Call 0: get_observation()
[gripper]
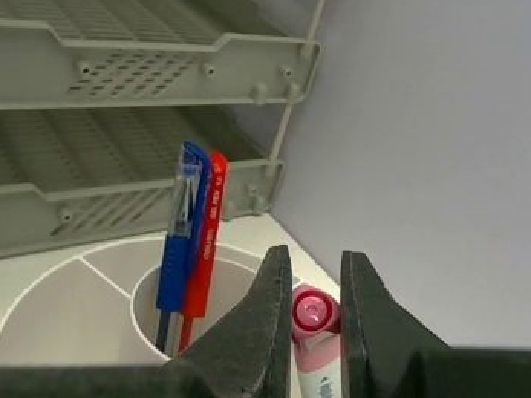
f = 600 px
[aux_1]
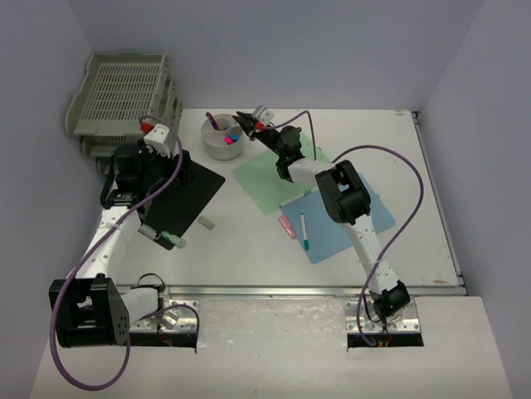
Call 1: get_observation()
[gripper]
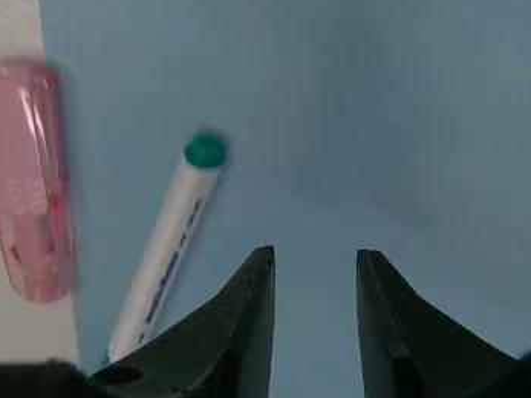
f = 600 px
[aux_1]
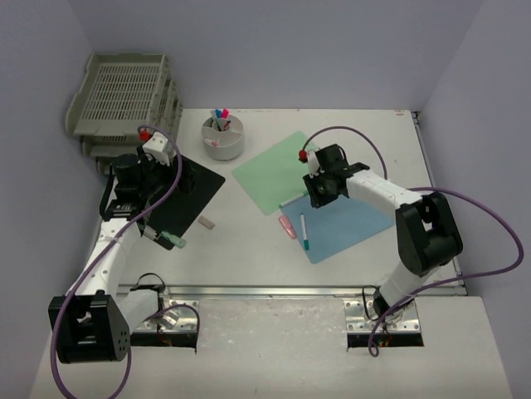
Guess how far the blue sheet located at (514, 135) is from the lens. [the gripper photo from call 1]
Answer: 18.1 cm
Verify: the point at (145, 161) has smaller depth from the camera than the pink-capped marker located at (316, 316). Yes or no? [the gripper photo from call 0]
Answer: no
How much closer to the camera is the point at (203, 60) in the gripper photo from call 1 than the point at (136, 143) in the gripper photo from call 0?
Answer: 35.8 cm
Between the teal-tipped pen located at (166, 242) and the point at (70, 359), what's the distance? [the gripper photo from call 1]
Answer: 6.8 cm
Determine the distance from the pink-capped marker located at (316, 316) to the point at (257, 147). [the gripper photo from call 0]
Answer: 39.1 cm
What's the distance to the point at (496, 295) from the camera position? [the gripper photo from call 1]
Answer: 20.5 cm
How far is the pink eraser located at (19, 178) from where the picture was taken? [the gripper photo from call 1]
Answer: 19.9 cm
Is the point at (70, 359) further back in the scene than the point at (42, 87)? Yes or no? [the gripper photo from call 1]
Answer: yes
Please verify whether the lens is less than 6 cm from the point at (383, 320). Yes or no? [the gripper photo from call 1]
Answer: no
